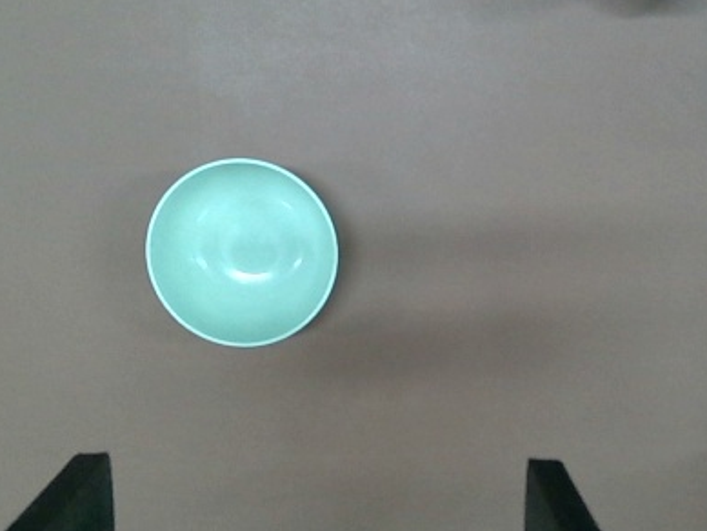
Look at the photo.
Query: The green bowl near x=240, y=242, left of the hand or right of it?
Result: left
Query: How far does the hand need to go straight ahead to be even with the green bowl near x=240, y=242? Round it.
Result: about 37 cm
